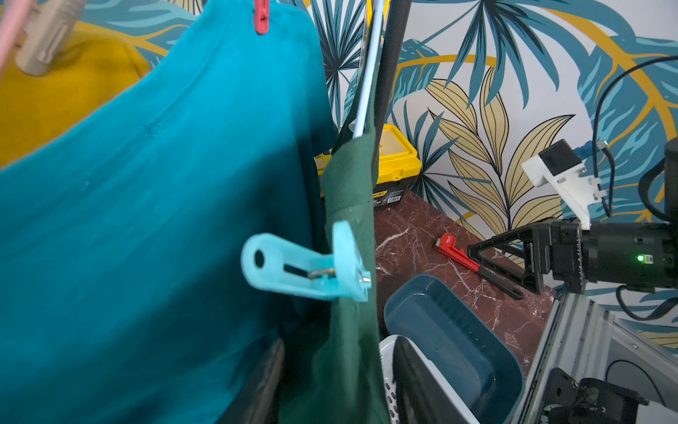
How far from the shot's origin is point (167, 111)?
12.8 cm

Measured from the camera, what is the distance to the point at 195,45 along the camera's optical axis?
13.0cm

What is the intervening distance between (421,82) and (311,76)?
1.544 ft

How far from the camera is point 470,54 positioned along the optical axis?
0.514 metres

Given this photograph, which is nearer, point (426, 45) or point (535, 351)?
point (535, 351)

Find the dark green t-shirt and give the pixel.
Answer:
[348,184]

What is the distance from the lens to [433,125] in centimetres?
65.3

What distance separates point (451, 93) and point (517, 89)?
13.5 centimetres

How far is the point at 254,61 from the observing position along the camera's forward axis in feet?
0.587

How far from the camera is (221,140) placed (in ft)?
0.550

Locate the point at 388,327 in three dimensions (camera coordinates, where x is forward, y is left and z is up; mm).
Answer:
(453, -95, -207)

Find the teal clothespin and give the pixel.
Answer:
(304,265)

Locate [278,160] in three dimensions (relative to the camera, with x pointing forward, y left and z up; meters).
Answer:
(0.242, 0.061, 0.048)

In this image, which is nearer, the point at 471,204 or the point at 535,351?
the point at 535,351

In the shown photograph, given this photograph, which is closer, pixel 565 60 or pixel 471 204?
pixel 565 60

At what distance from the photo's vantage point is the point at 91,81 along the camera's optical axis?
18.3cm

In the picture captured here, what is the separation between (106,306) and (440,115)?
69.5 cm

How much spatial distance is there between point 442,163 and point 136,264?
0.710m

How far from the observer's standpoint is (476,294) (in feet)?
1.864
